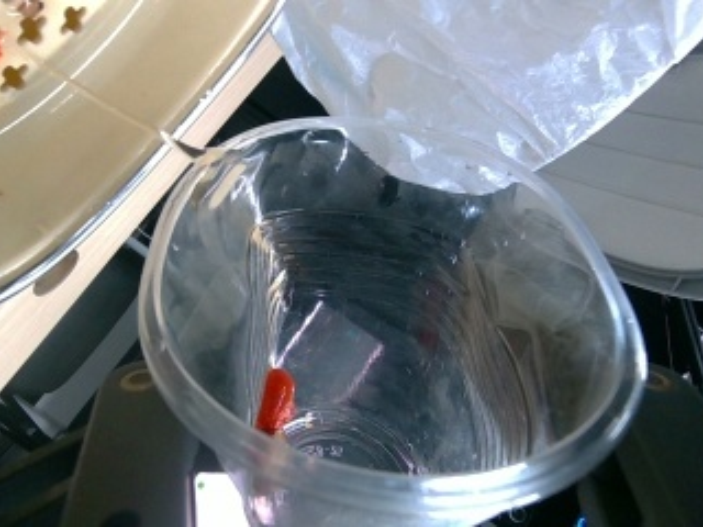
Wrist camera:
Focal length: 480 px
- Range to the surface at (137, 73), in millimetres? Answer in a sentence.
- The distance from the camera to the surface at (137, 73) is 118 mm.
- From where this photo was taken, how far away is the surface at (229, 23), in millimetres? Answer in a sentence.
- From where the picture was taken, the surface at (229, 23) is about 125 mm away.
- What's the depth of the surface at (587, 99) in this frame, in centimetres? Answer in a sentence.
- Measured from the camera, the surface at (587, 99) is 19.8 cm away.
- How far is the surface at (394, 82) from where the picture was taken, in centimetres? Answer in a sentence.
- The distance from the camera to the surface at (394, 82) is 23.8 cm.
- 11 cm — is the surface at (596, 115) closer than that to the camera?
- no
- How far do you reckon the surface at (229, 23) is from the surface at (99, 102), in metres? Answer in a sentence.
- A straight line from the surface at (229, 23) to the surface at (99, 102) would be 0.040 m long.
